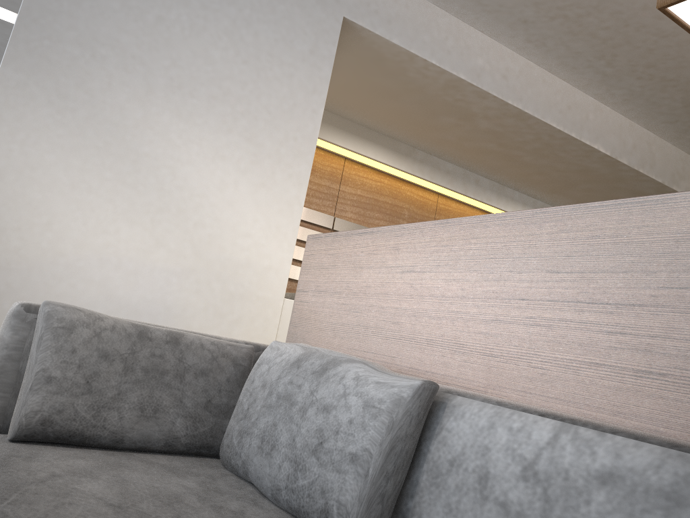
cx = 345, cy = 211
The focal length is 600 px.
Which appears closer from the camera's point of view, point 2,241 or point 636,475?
point 636,475

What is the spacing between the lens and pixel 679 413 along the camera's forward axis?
0.88m

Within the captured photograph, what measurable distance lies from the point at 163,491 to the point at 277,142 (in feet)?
5.66

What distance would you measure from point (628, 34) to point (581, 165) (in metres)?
1.21

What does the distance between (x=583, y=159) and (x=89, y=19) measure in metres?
3.16

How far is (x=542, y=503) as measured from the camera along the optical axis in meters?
0.82

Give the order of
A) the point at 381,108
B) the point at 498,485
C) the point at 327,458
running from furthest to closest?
the point at 381,108 → the point at 327,458 → the point at 498,485

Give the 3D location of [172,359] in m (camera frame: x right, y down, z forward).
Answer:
(-0.42, 0.36, 1.47)

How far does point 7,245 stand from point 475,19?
8.22 ft

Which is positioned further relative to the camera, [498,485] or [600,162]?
[600,162]

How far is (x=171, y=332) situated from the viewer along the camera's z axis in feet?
4.98

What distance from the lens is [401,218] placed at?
455cm

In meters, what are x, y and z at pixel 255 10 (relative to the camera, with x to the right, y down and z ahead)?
(-0.39, -0.88, 2.61)

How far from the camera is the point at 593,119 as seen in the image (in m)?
3.82

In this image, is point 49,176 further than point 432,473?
Yes

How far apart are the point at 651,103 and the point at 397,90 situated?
1.65m

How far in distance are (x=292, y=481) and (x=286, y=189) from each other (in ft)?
5.35

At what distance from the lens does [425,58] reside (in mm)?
3107

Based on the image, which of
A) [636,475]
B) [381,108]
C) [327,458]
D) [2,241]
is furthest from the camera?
[381,108]

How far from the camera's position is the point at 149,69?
7.66 ft

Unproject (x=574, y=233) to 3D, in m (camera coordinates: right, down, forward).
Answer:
(0.43, 0.04, 1.12)

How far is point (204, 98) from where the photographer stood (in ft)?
8.03

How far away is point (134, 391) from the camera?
4.55ft
